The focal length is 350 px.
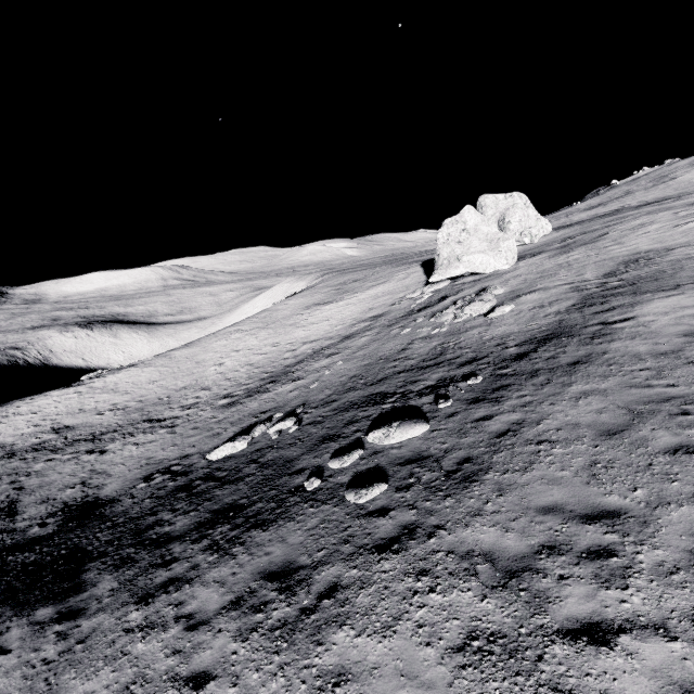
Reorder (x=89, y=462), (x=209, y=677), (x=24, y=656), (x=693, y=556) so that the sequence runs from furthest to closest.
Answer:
(x=89, y=462), (x=24, y=656), (x=209, y=677), (x=693, y=556)

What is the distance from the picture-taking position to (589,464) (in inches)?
269

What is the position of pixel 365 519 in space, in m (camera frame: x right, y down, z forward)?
(0.42, 3.84, 7.71)

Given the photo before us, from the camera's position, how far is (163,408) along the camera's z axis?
30203 mm

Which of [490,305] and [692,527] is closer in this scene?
[692,527]

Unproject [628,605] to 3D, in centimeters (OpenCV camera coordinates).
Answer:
(360, 331, 444)

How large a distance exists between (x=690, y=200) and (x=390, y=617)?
157ft

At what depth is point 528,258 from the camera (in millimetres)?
28984

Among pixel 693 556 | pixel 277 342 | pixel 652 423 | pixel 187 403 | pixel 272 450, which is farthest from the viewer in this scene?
pixel 277 342

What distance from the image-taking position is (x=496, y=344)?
1498cm

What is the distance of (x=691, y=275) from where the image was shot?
14.3m

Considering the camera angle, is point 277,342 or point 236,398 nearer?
point 236,398

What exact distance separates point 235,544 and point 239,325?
43518 mm

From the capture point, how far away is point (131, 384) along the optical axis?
3834 cm

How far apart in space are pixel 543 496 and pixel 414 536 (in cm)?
254

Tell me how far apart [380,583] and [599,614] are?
3.16 m

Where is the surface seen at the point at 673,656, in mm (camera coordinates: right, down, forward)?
(3629, 3436, 3852)

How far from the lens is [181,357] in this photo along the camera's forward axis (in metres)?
43.3

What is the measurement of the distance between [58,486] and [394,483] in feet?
70.2

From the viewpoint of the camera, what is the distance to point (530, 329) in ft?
49.4

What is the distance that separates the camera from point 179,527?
10828 millimetres

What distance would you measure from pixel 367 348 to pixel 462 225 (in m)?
16.3

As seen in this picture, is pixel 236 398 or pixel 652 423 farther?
pixel 236 398
